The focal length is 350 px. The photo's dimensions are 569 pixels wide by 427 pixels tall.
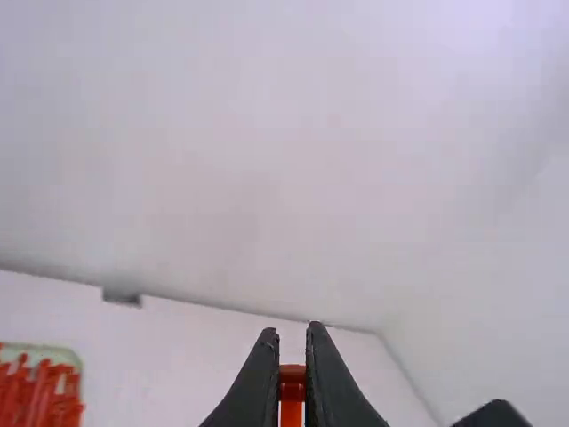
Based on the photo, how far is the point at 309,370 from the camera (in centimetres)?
6.9

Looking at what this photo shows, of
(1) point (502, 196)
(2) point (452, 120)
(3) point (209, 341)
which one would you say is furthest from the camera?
(1) point (502, 196)

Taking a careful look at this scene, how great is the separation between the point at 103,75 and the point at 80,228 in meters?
0.229

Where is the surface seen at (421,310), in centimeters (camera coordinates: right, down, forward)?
(38.7, 27.8, 103.3)

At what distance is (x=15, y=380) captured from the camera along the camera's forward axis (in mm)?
379

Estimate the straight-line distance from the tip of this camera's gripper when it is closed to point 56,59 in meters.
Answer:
0.447

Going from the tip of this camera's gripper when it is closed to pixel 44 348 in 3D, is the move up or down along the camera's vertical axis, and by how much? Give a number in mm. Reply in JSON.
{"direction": "down", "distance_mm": 128}

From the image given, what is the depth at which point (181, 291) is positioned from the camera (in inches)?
26.37

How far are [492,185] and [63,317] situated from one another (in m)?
0.964

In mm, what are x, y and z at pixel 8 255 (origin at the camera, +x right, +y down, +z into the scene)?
(-406, 56, 491)

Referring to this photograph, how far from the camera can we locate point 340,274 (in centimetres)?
85.6

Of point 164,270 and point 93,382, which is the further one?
point 164,270

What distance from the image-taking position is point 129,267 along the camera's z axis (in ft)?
1.934

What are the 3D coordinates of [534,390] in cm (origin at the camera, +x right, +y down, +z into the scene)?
(55.7, 39.8, 79.0)

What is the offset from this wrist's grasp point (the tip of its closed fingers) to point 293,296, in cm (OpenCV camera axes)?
(0.3, 15.6, 73.5)

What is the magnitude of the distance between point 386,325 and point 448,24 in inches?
33.38

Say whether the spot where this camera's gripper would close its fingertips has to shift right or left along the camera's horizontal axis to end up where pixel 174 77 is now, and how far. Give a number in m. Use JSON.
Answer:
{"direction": "left", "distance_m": 0.153}

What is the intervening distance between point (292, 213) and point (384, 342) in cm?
63.8

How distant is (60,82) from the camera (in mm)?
400

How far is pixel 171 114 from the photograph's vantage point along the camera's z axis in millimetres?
473

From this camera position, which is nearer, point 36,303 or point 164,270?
point 36,303

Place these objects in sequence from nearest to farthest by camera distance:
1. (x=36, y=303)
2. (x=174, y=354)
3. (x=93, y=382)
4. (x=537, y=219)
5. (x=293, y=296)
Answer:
(x=93, y=382), (x=36, y=303), (x=174, y=354), (x=293, y=296), (x=537, y=219)

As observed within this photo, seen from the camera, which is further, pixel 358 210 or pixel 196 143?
pixel 358 210

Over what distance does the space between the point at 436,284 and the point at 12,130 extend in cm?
102.3

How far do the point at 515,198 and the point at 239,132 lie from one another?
0.811 metres

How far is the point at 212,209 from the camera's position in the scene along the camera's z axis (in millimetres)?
589

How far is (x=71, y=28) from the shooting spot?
0.377m
